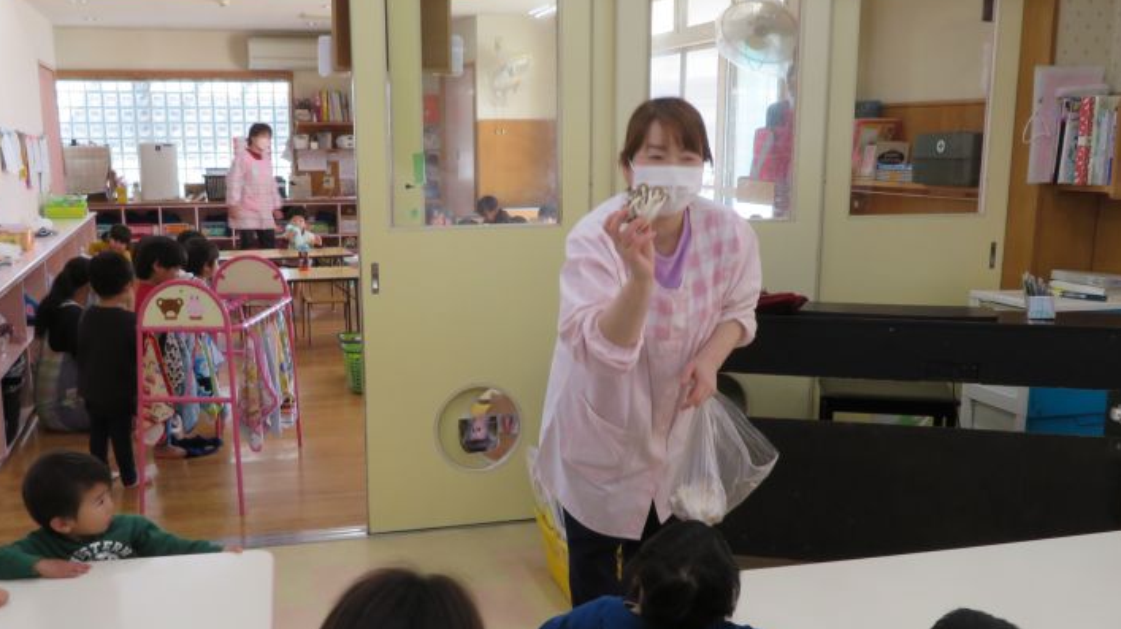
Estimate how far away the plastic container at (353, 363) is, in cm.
602.3
